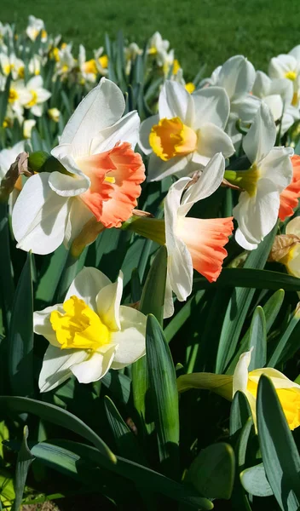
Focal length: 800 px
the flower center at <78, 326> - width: 3.6 cm
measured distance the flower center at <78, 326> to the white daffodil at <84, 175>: 9.5 cm
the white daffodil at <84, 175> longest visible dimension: 9.8 cm
